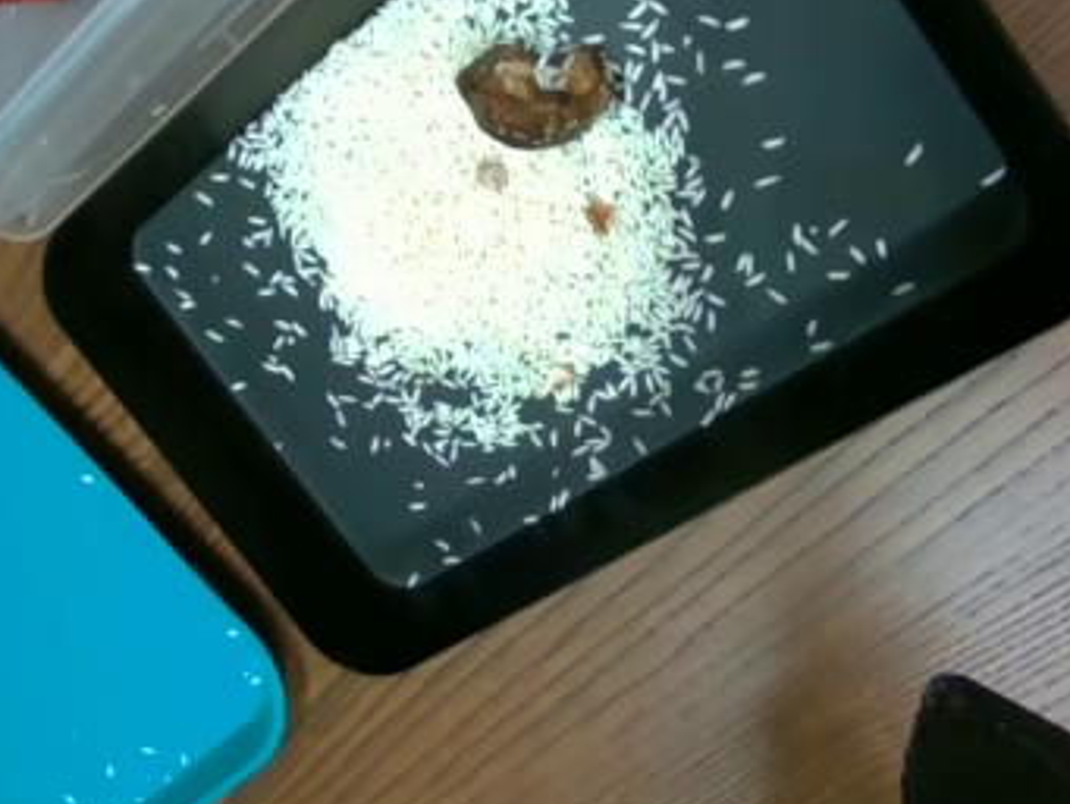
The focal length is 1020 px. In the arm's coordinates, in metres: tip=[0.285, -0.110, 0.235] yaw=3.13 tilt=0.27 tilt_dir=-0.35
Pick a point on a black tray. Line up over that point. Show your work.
Black tray: pixel (400, 544)
Where the gripper would land: (619, 217)
Offset right in the picture ≈ -0.071 m
Offset up in the picture ≈ -0.127 m
Picture right, in the arm's axes = (cos(yaw), sin(yaw)) = (cos(3.13), sin(3.13)) = (-1.000, 0.012)
Picture up, in the arm's axes = (-sin(yaw), cos(yaw)) = (-0.012, -1.000)
Move = offset right × picture right + offset up × picture up = -0.071 × (-1.000, 0.012) + (-0.127) × (-0.012, -1.000) = (0.073, 0.126) m
Goal = tip + move = (0.285, -0.110) + (0.073, 0.126) = (0.358, 0.016) m
Distance to move = √(0.073² + 0.126²) = 0.146 m
Lined up to begin with (within 0.02 m)? 0.146 ≥ 0.02, so no
